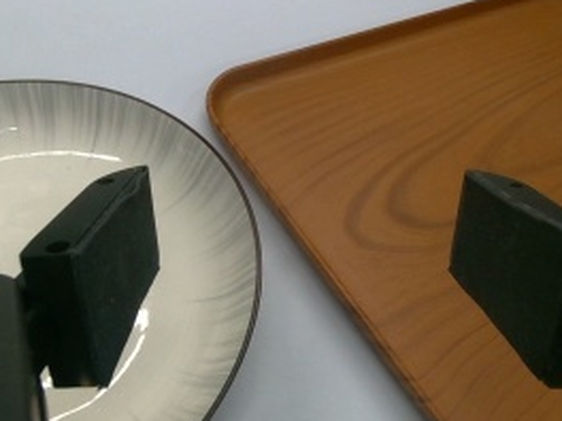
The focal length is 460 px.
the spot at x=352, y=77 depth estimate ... 28.9 cm
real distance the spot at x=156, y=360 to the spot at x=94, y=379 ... 9.5 cm
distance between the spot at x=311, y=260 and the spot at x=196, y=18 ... 19.3 cm
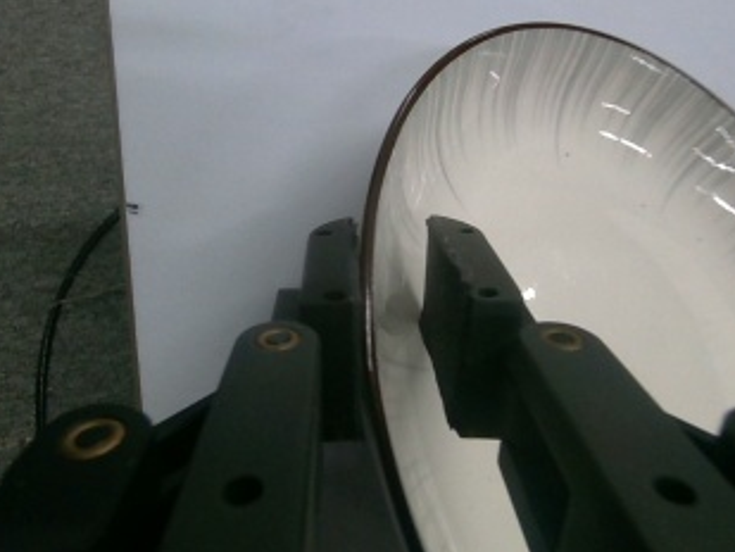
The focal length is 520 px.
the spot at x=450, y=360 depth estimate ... 8.7 cm
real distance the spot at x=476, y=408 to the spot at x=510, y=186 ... 7.6 cm
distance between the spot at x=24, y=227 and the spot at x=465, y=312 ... 80.1 cm
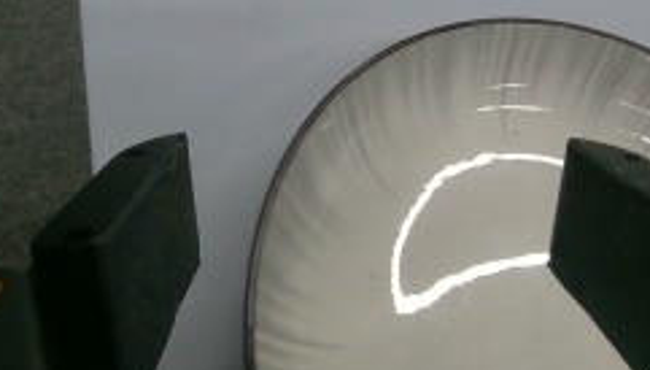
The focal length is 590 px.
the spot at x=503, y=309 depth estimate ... 15.5 cm
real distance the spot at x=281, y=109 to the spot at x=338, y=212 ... 4.2 cm
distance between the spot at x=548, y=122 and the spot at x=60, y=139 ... 82.5 cm
